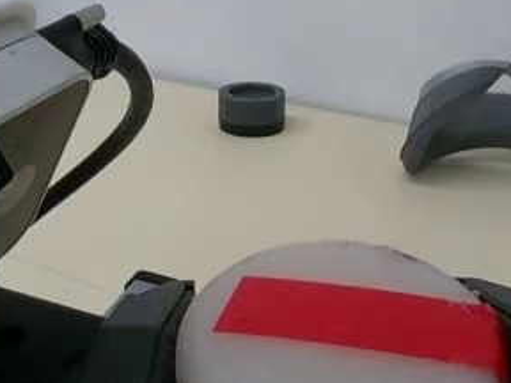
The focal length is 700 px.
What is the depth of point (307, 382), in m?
0.07
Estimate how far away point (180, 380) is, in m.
0.08
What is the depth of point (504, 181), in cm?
55.3
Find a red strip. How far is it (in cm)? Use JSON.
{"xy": [353, 316], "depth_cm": 8.1}
